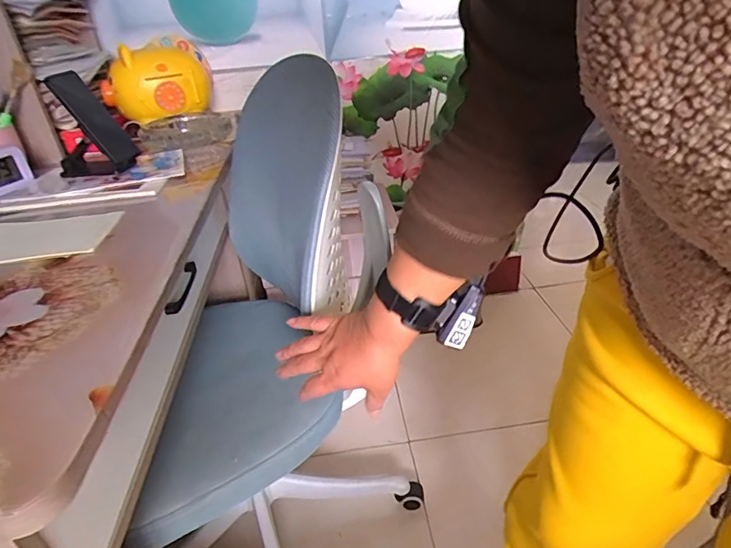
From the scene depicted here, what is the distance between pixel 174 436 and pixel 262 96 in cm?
50.8

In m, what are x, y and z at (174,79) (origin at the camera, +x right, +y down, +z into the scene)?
(-0.443, -0.451, 1.064)

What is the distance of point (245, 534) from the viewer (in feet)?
3.367

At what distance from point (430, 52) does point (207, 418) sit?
45.08 inches

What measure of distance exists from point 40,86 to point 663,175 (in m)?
1.059

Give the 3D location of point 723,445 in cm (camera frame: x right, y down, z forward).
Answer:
(29.6, 14.2, 37.9)

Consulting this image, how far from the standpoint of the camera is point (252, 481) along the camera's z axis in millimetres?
635

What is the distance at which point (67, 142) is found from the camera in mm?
987

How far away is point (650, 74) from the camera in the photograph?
162mm

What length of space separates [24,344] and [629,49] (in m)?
0.490

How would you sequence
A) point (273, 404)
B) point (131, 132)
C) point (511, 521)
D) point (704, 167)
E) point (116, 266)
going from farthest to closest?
point (131, 132), point (273, 404), point (511, 521), point (116, 266), point (704, 167)

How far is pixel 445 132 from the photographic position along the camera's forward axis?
0.346 metres

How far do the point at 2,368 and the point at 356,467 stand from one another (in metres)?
0.930

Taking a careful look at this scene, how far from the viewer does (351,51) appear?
129.9 cm

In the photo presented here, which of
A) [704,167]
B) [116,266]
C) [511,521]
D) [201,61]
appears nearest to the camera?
[704,167]

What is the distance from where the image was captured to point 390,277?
1.422 ft

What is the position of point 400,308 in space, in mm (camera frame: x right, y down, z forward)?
(33, 32, 429)

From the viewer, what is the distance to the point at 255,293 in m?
1.161

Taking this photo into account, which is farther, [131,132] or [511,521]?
[131,132]

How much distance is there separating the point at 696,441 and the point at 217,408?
0.603m

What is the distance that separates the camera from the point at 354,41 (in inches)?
50.84

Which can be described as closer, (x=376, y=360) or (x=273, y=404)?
(x=376, y=360)

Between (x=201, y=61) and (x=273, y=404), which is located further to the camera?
(x=201, y=61)
